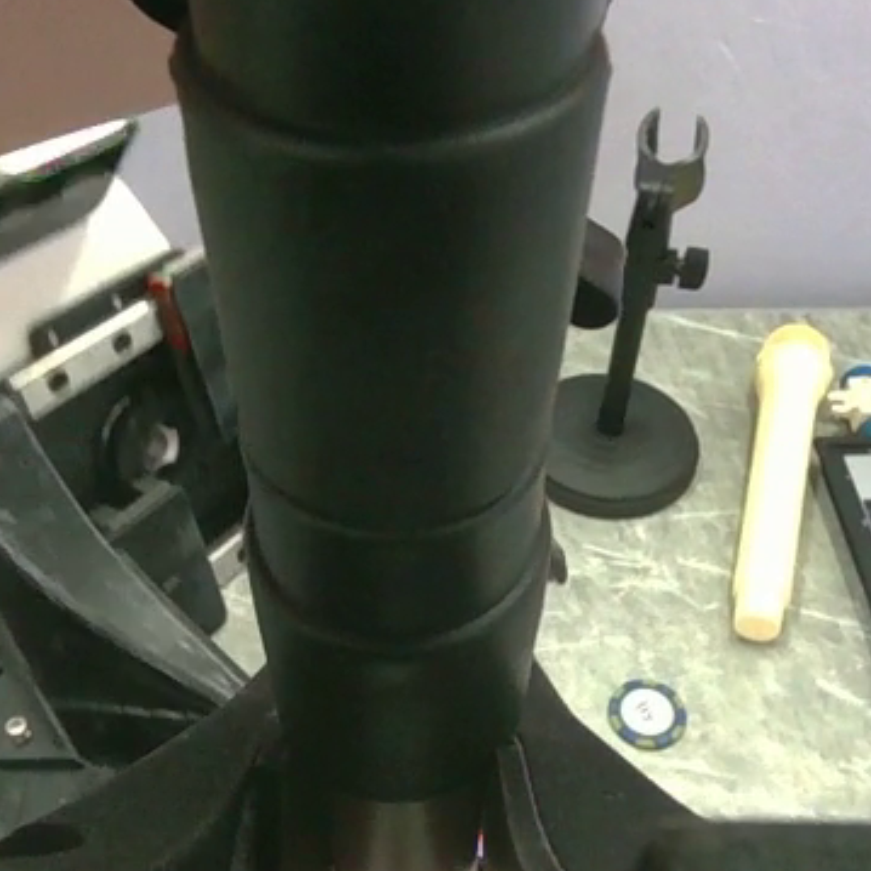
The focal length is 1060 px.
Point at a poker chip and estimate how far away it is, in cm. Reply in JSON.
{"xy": [644, 712], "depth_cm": 54.4}
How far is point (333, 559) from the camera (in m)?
0.087
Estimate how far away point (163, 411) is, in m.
0.280
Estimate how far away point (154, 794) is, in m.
0.085
